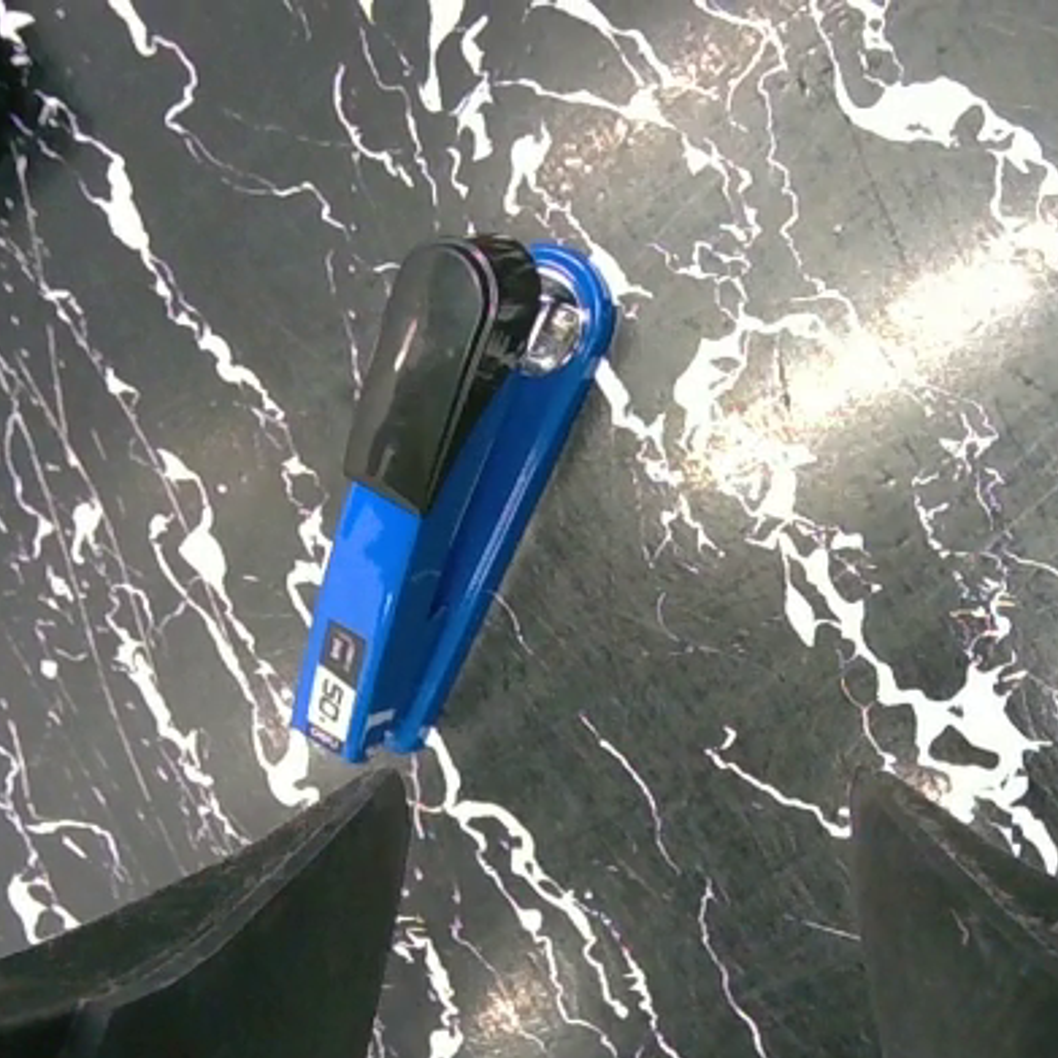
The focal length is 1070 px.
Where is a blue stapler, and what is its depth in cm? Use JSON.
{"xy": [499, 326], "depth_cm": 24.0}
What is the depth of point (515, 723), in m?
0.32
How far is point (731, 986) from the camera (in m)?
0.31
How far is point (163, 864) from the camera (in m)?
0.37
